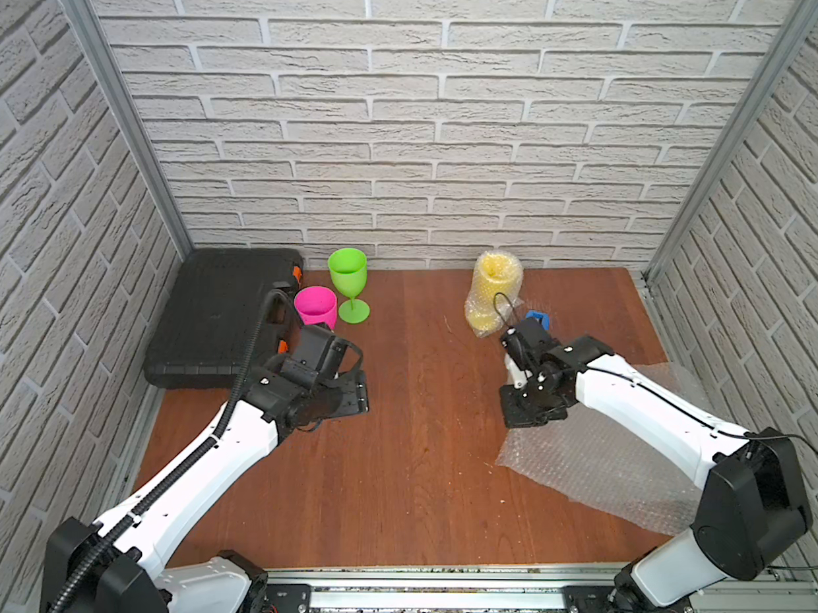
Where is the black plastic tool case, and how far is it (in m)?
(225, 319), 1.039 m
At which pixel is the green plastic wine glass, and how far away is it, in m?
(349, 267), 1.043 m
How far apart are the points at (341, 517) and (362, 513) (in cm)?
3.8
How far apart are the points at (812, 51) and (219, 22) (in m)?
0.99
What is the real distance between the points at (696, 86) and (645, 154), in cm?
15.0
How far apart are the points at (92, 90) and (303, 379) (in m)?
0.69
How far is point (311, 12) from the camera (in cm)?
80.6
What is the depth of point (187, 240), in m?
1.16
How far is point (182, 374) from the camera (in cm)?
95.2
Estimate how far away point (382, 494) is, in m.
0.88
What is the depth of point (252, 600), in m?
0.66
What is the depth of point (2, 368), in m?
0.66
